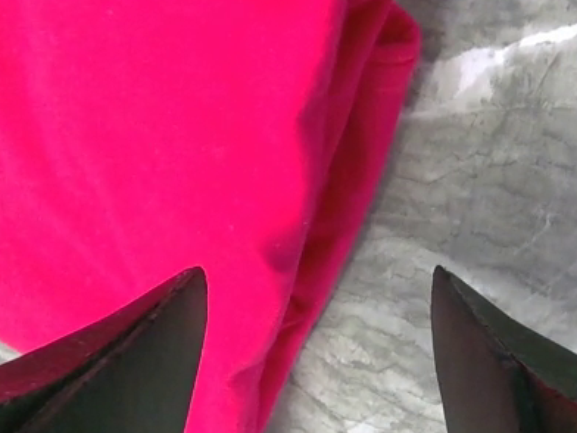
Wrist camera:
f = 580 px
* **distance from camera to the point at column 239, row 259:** 6.7 inches
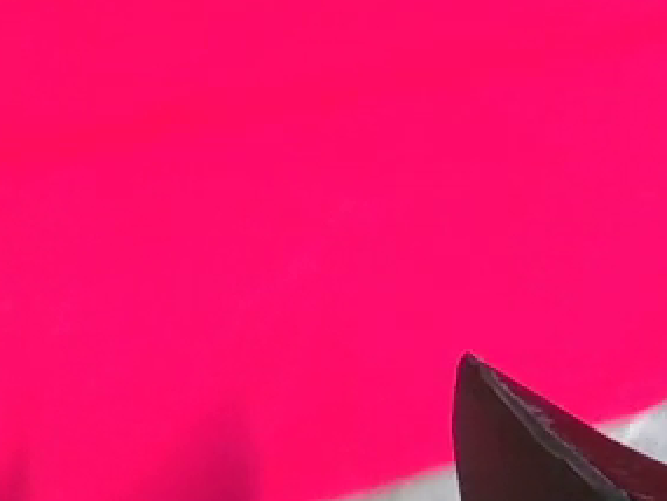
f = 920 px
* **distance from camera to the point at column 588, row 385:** 10.5 inches
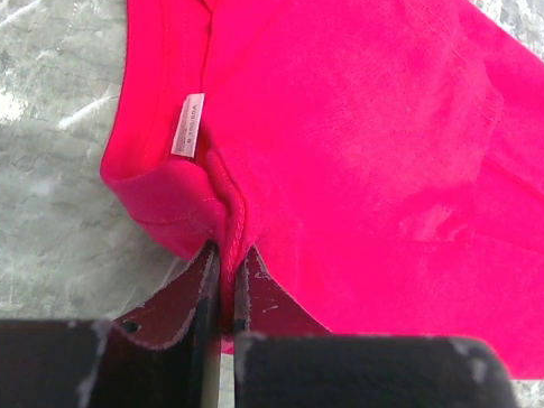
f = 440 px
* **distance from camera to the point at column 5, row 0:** 6.3 inches
